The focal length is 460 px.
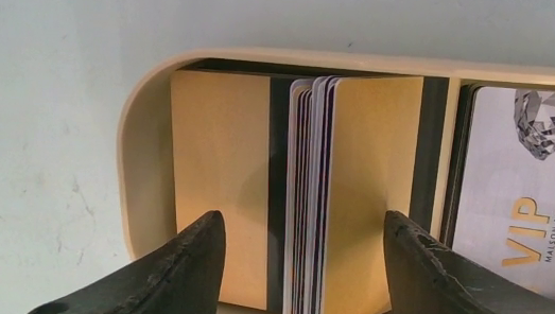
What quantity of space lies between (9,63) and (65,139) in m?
0.043

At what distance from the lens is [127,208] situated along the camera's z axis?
167mm

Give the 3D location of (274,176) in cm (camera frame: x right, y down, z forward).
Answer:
(-0.1, 0.6, 14.8)

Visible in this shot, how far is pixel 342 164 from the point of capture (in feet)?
0.453

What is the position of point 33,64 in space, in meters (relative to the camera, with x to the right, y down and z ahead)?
(-0.110, -0.042, 0.214)

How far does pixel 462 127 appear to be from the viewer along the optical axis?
151 mm

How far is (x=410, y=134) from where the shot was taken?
14.7cm

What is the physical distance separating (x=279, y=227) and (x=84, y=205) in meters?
0.122

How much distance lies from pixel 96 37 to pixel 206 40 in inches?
2.04

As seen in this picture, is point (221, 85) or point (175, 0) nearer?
point (221, 85)

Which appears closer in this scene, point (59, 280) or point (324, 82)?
point (324, 82)

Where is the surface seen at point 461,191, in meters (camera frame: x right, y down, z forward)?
(0.064, 0.012, 0.155)

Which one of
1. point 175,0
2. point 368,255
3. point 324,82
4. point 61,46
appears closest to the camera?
point 324,82

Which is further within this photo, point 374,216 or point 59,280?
point 59,280

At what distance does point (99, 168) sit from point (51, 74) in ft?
0.153

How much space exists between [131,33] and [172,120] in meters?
0.059

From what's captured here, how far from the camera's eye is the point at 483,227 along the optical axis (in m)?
0.155

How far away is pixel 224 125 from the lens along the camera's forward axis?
15.2 centimetres

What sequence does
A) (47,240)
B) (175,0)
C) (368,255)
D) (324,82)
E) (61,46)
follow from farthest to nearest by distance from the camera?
(47,240) → (61,46) → (175,0) → (368,255) → (324,82)

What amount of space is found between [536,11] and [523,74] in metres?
0.039

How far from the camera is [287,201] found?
147mm

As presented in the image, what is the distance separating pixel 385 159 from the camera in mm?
145

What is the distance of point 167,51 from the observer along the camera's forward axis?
0.628ft
